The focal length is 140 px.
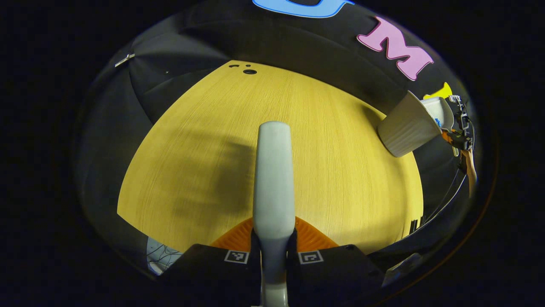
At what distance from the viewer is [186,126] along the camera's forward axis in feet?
0.83

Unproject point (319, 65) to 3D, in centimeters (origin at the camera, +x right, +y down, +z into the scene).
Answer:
(20.0, -43.7, 43.2)

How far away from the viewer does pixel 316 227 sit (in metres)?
0.21

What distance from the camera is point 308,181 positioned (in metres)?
0.25

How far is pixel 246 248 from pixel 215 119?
0.29 metres

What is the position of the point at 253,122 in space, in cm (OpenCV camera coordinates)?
(-4.3, -8.8, 30.0)

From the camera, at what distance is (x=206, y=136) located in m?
0.25

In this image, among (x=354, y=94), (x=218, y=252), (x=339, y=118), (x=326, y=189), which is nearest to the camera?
(x=218, y=252)

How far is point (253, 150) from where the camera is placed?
26.0 centimetres

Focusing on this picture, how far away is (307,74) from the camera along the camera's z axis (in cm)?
51.7

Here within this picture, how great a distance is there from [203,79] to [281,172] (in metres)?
0.47

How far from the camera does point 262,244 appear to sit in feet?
0.30

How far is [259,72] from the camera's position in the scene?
17.62 inches

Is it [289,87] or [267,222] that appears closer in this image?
[267,222]

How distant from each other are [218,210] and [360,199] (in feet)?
0.98

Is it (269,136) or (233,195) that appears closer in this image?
(269,136)

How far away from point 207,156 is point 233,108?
15.6 centimetres
